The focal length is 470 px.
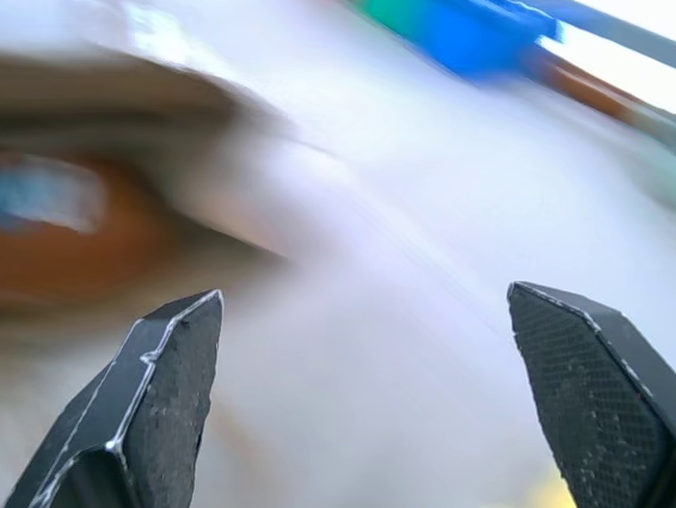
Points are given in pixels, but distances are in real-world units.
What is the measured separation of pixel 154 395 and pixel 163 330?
0.038ft

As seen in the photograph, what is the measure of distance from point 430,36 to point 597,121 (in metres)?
0.196

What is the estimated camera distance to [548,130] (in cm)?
44.6

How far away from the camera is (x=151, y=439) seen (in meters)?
0.064

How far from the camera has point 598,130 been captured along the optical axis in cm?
46.4

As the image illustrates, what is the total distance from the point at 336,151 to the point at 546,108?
0.263 meters

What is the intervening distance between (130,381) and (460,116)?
420 mm

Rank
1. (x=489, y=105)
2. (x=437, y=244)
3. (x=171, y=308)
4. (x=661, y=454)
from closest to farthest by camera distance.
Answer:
(x=661, y=454), (x=171, y=308), (x=437, y=244), (x=489, y=105)

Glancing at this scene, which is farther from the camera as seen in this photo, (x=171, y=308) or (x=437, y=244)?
(x=437, y=244)

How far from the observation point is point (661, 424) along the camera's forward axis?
0.060 m

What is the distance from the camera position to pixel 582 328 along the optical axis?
0.252 ft

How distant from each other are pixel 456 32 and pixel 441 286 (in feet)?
1.135

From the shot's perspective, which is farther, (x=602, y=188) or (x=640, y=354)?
(x=602, y=188)

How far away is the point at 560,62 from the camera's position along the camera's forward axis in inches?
20.60

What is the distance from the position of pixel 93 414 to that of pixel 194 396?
23 mm

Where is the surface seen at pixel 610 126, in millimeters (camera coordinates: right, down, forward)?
(272, -128, 475)

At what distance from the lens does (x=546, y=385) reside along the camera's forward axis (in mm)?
89

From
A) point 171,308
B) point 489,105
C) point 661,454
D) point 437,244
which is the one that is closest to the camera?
point 661,454

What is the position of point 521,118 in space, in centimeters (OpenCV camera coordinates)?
(17.5, -12.9, 45.5)

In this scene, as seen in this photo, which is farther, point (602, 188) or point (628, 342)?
point (602, 188)

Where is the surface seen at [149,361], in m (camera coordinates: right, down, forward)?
(-0.027, 0.016, 0.067)

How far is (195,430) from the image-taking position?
82 mm

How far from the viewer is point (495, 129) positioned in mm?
428
